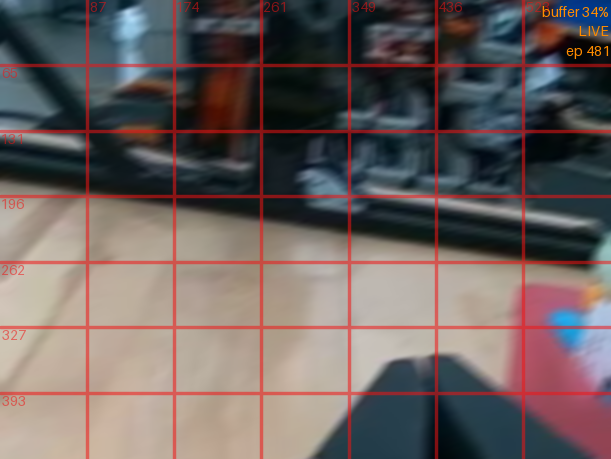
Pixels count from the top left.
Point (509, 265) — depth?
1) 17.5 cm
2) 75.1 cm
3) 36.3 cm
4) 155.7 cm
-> 2
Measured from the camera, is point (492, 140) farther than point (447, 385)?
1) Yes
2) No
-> 1
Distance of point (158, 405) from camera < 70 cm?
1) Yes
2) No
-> 1
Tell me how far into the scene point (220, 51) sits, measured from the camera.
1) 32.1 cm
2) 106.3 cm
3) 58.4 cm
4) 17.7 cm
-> 3
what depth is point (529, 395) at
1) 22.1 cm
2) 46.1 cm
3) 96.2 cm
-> 2
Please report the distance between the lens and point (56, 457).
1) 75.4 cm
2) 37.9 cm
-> 2
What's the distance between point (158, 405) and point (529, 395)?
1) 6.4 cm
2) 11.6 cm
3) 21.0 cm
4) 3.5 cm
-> 3
